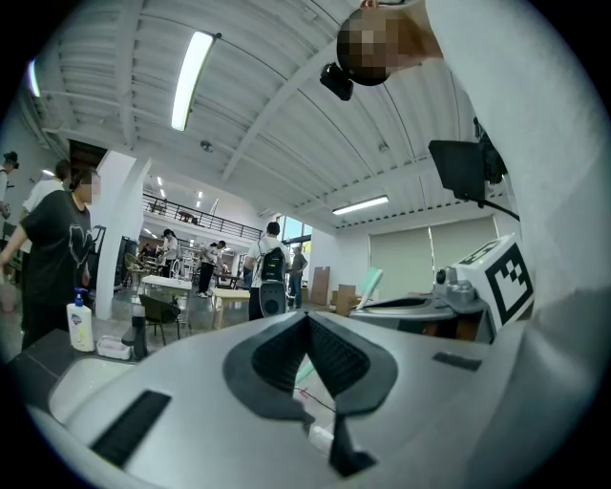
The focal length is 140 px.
Query: At what distance from the camera does the spot at (x=329, y=351) appear? A rough figure will do.
Result: 3 inches
Query: Please report the distance between the lens and the spot at (x=334, y=343). A rough figure will do.
Result: 3 inches
Query: Could you tell me how far apart the spot at (x=236, y=336) and the spot at (x=294, y=361) really are? A rough figure will do.
Result: 2 inches
Query: distance from camera to the spot at (x=291, y=350)? A rough figure will do.
Result: 3 inches
Query: From the viewpoint of this shot, is the spot at (x=294, y=361) under 6 inches away? True or false?
Result: True
